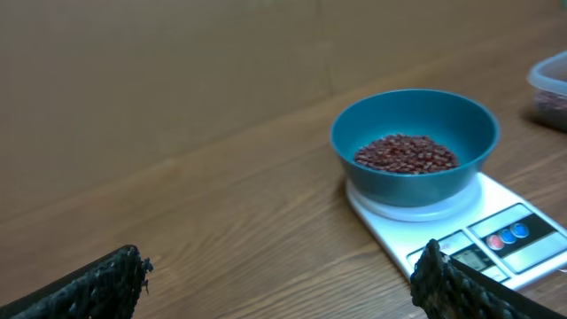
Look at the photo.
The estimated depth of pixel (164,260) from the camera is 37 cm.
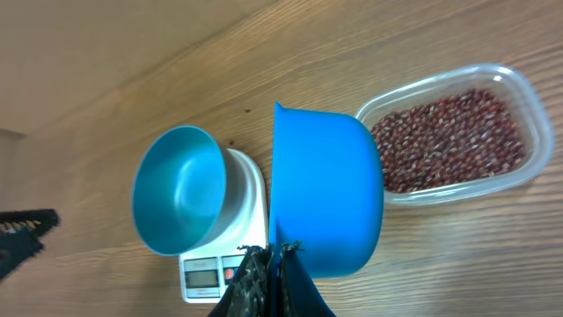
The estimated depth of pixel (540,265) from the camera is 26 cm.
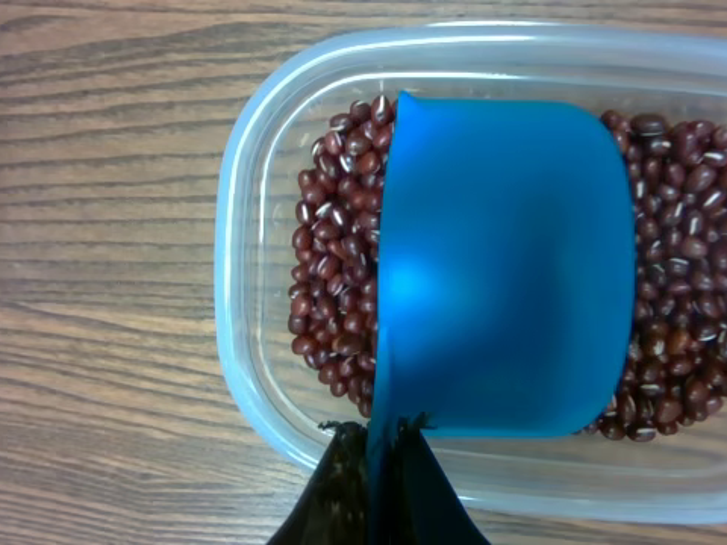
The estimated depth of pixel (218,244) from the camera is 19 cm.
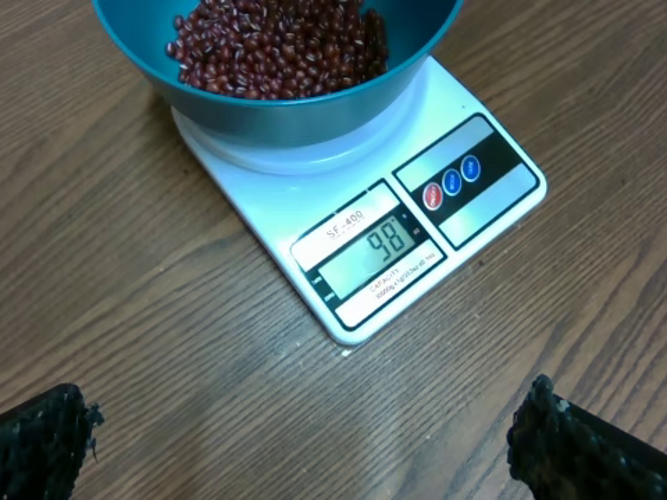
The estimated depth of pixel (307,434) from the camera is 22 cm.
